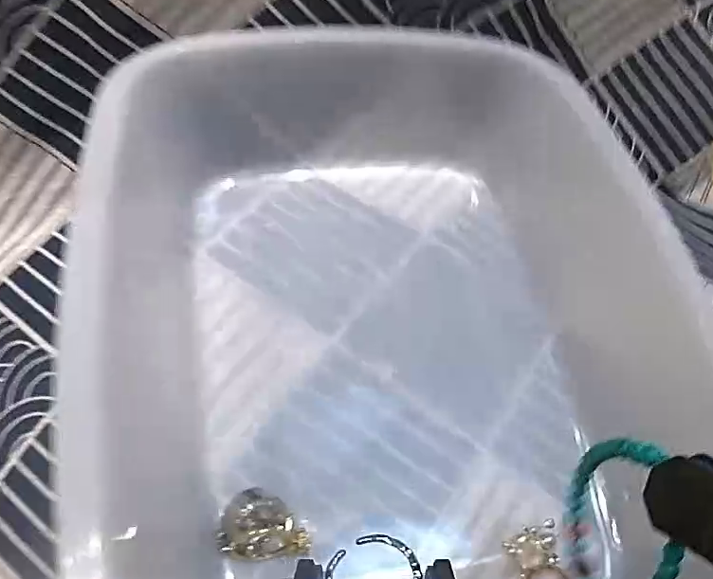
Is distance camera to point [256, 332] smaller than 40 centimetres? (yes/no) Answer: yes
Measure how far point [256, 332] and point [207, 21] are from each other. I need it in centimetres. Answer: Roughly 14 centimetres in a straight line.
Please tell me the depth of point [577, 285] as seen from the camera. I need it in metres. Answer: 0.24 metres.
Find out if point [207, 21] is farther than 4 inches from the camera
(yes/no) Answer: yes
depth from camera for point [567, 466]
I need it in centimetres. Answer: I'd estimate 21 centimetres.
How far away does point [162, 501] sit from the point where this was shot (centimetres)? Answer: Looks like 15 centimetres.
